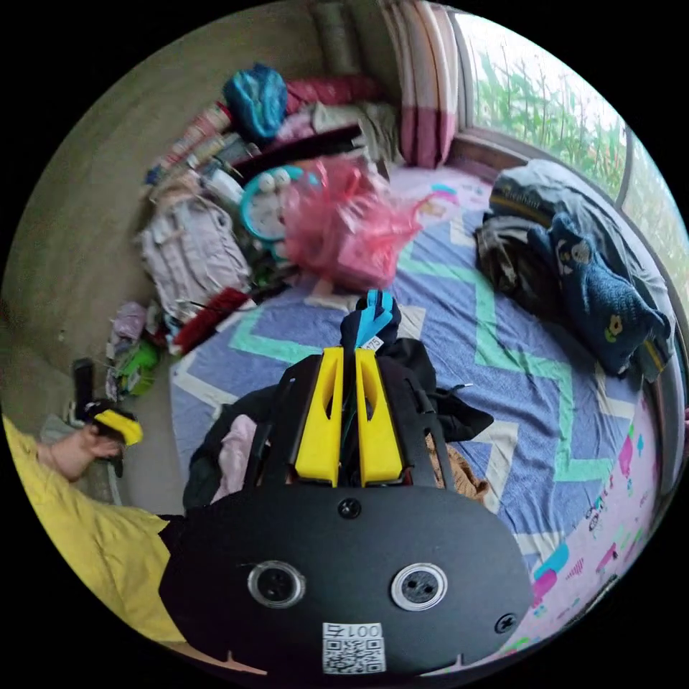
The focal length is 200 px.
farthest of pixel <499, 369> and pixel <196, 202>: Pixel <196, 202>
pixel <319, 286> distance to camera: 567 mm
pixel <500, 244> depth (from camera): 403 mm
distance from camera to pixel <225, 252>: 594 mm
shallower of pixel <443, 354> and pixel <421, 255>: Pixel <443, 354>
